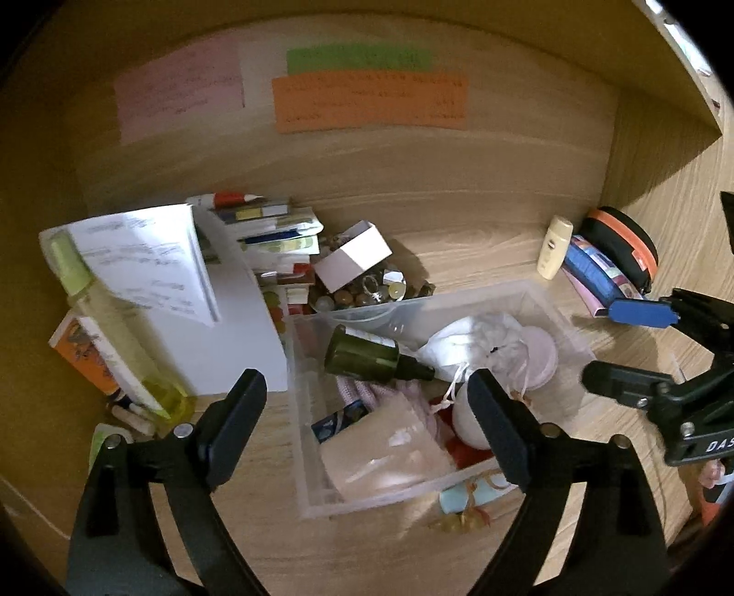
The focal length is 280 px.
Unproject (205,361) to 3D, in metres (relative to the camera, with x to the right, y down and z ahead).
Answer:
(-0.141, 0.049, 0.216)

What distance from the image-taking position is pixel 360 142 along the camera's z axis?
8.97 inches

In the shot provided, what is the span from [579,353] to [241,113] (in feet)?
1.126

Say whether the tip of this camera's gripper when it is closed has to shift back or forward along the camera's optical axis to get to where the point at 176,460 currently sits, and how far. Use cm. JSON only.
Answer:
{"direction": "back", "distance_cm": 7.6}

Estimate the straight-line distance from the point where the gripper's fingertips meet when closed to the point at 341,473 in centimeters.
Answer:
6.0

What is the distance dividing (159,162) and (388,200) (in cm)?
22.4

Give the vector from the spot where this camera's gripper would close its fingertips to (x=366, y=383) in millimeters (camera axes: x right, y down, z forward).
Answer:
(0, 26, 83)

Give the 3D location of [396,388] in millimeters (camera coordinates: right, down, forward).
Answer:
(24, 64, 211)

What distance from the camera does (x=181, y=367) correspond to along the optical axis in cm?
21.7

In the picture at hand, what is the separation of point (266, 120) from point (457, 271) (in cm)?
27.0

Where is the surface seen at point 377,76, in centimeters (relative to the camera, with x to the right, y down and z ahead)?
(1.0, -19.7, 18.4)

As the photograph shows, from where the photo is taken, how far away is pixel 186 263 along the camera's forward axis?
106 mm

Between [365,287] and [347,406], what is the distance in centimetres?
10.6

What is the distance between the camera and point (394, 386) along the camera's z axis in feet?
0.702

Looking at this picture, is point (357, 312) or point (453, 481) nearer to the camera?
point (453, 481)

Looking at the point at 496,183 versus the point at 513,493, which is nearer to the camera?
the point at 513,493

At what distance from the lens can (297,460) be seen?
0.456ft

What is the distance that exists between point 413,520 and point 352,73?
357mm

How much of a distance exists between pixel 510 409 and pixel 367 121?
243mm

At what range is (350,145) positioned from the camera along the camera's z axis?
0.229 meters

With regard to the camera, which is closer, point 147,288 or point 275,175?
point 147,288

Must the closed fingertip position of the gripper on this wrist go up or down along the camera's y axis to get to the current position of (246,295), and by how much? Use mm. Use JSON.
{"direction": "up", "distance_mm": 41}

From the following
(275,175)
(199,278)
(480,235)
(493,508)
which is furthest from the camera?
(480,235)

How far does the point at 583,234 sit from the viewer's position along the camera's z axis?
322 mm

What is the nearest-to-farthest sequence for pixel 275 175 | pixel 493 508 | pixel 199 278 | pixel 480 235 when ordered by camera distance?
pixel 199 278 → pixel 493 508 → pixel 275 175 → pixel 480 235

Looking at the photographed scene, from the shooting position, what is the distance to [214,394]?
0.808 feet

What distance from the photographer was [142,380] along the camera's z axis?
0.176m
